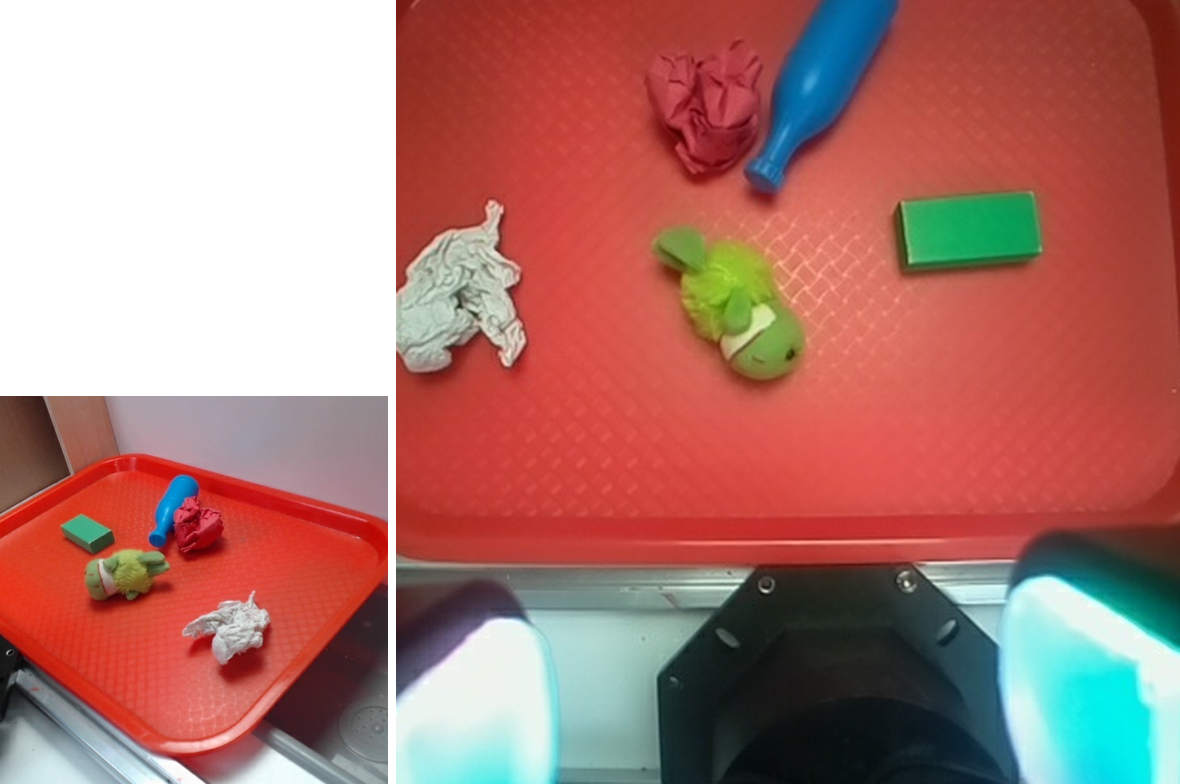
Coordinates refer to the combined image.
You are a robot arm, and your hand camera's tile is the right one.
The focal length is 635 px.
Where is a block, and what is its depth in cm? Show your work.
Pixel: (966, 229)
Endpoints: (903, 236), (1038, 224)
Size in the image = √((1038 - 903)² + (236 - 224)²) = 136 px
Real size ≈ 6.1 cm
Distance = focal length · real size / size in the image = 635 · 6.1 / 136 = 28.5 cm
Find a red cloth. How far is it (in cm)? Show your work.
Pixel: (703, 106)
Endpoints: (700, 55), (723, 172)
Size in the image = √((723 - 700)² + (172 - 55)²) = 119 px
Real size ≈ 4.9 cm
Distance = focal length · real size / size in the image = 635 · 4.9 / 119 = 26.1 cm
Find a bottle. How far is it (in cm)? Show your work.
Pixel: (820, 73)
Endpoints: (787, 60), (852, 95)
Size in the image = √((852 - 787)² + (95 - 60)²) = 74 px
Real size ≈ 3.2 cm
Distance = focal length · real size / size in the image = 635 · 3.2 / 74 = 27.5 cm
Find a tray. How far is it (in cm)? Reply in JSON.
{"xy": [1158, 413], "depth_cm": 29.0}
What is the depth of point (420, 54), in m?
0.29
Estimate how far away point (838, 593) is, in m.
0.26
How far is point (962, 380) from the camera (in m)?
0.29
